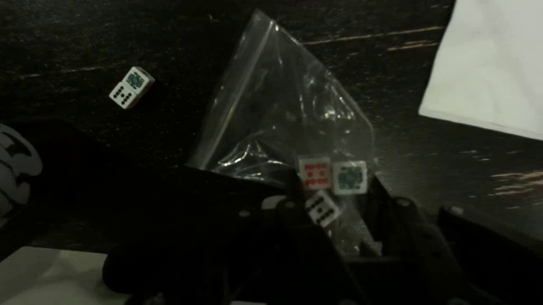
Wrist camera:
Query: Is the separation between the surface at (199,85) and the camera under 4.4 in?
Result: no
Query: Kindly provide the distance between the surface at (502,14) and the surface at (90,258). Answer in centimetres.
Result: roughly 42.1 cm
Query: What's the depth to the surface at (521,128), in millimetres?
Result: Maybe 284 mm.
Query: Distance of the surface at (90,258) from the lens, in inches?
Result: About 11.4 in from the camera.
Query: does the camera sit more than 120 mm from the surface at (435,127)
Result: yes
